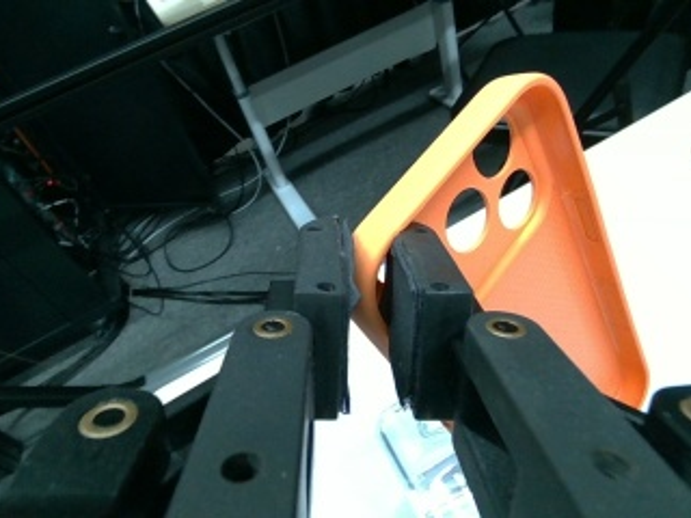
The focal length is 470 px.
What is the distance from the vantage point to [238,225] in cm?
161.9

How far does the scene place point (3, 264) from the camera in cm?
113.5

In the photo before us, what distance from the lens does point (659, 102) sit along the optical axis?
32.34 inches

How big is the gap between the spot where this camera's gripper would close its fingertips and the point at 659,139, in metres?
0.456

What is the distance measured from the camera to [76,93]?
775mm

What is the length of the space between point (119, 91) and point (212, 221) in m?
0.512

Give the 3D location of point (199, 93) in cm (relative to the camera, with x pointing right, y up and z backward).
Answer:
(-51.5, 58.4, -164.1)

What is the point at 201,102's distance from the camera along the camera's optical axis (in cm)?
163.7

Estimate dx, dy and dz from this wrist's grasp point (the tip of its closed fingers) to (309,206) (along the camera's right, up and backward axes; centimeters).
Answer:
(-12.8, 18.1, -147.6)

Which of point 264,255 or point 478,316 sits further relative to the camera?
point 264,255

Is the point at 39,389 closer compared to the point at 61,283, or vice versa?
the point at 39,389

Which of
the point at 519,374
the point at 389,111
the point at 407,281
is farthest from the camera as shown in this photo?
the point at 389,111

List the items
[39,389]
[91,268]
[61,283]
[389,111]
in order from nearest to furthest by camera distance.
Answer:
[39,389] < [61,283] < [91,268] < [389,111]

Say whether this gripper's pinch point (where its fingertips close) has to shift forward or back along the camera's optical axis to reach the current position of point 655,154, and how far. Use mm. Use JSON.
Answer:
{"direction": "forward", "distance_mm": 321}

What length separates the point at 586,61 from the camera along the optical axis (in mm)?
930

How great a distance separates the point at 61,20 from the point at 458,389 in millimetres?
1560

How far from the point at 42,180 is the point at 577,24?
1.657 metres

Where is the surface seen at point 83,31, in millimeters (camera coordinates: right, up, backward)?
(-718, 624, -1257)

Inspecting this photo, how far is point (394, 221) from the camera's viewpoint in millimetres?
104

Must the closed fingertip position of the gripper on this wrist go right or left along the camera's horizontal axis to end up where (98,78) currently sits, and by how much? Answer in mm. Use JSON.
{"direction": "left", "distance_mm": 428}

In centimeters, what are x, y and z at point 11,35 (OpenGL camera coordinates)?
(-93.9, 62.9, -128.7)

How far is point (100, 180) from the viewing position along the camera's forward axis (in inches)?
64.00

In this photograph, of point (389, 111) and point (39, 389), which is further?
point (389, 111)

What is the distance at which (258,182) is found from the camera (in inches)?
69.66

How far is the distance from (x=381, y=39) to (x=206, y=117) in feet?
2.226

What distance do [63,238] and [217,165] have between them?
0.631 meters

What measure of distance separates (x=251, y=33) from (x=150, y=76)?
0.408 m
